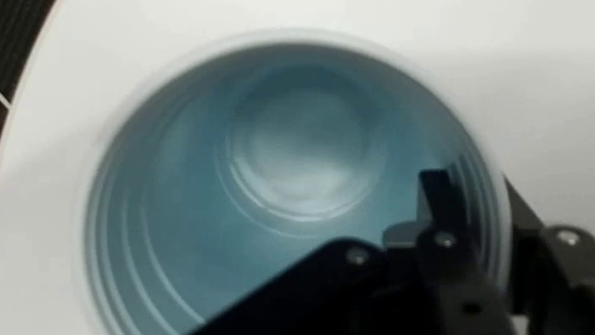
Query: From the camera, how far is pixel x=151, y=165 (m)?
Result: 0.18 metres.
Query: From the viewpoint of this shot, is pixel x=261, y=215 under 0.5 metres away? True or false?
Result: True.
